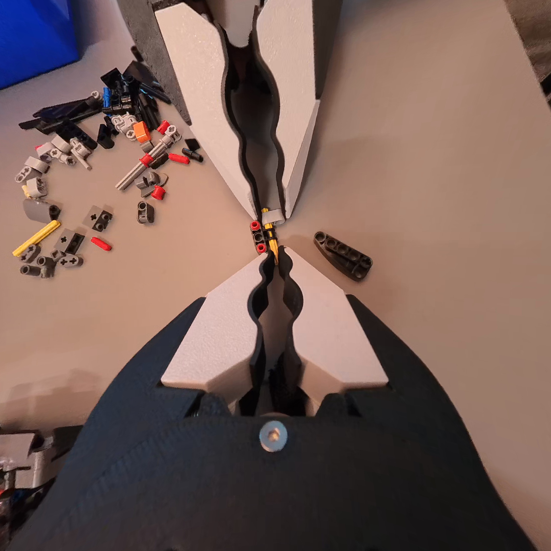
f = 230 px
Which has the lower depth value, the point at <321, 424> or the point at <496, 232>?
Out of the point at <321, 424> and the point at <496, 232>, closest to the camera is the point at <321, 424>.

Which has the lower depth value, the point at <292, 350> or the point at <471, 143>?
Out of the point at <292, 350> and the point at <471, 143>, closest to the camera is the point at <292, 350>.

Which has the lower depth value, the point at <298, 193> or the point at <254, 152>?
Out of the point at <298, 193> and the point at <254, 152>, closest to the camera is the point at <298, 193>.

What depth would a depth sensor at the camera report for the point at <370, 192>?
The point at <370, 192> sits 155 mm from the camera.

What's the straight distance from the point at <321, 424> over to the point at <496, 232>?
A string stretched from the point at <321, 424> to the point at <496, 232> would measure 166 mm.

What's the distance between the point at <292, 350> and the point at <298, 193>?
Going straight from the point at <292, 350> to the point at <298, 193> covers 106 mm.

